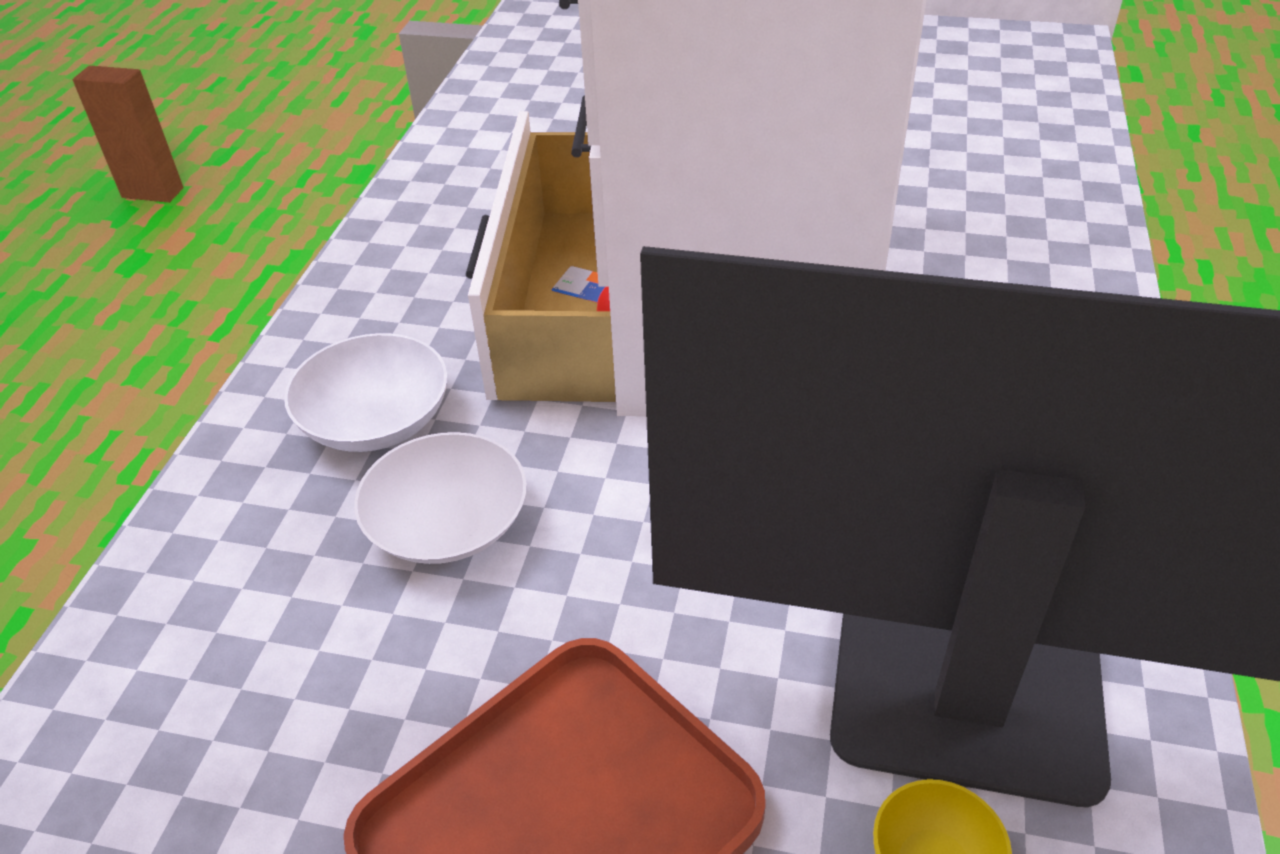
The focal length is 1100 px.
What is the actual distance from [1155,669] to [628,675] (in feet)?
1.487

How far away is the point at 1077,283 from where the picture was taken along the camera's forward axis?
1.338 meters

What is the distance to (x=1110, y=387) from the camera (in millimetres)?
676

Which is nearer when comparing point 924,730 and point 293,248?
point 924,730

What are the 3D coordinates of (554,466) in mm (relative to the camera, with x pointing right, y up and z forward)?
(-89, -41, 1145)

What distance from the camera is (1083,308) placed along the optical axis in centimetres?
64.2

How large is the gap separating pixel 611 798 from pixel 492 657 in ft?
0.573

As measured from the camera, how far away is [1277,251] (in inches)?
113.73

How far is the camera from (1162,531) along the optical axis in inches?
29.51

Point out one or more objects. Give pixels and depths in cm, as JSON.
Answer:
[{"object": "monitor", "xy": [968, 495], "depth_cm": 76.6}]

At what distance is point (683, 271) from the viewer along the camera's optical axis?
68.5cm

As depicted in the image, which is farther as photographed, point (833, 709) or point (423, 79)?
point (423, 79)

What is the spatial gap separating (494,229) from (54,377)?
196.0cm

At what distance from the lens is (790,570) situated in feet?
2.832

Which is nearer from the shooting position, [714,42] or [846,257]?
[714,42]

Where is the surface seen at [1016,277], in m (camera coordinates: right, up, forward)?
(0.462, 0.183, 1.351)

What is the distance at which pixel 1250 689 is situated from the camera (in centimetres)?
196.0

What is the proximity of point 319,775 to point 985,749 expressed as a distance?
0.541 metres
